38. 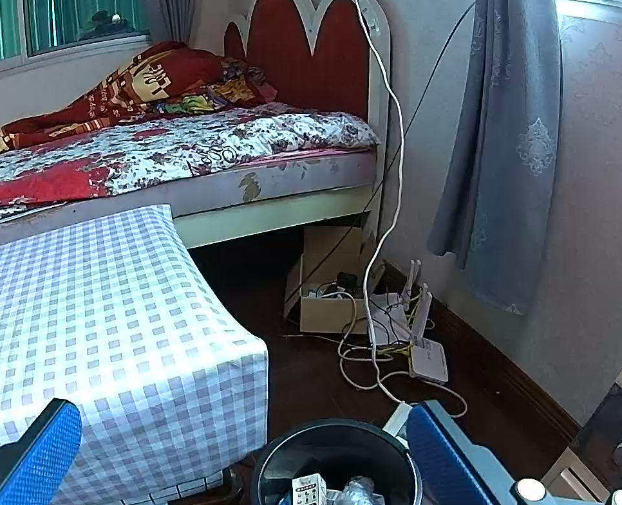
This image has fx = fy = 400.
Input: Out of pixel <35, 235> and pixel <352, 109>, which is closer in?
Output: pixel <35, 235>
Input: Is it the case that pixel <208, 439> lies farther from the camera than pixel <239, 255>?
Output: no
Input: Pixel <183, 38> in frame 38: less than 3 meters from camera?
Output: yes
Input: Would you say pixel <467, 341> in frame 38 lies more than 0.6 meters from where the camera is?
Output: yes
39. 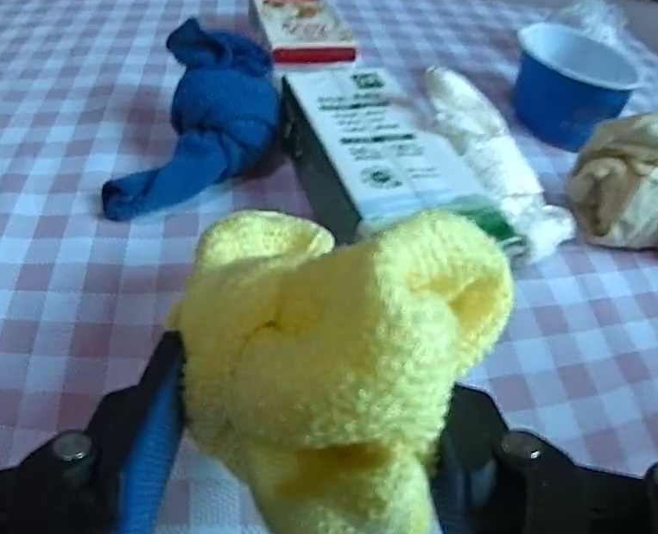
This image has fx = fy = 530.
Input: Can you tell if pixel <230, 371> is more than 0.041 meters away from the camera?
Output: yes
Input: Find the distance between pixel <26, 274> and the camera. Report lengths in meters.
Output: 0.18 meters
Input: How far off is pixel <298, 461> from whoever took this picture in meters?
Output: 0.09 meters
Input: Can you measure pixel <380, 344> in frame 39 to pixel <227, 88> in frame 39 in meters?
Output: 0.17 meters
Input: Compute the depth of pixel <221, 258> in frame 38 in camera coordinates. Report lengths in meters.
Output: 1.45 meters
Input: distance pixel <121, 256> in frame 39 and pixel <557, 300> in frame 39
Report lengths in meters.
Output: 0.18 meters
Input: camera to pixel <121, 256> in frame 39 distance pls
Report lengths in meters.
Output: 0.20 meters
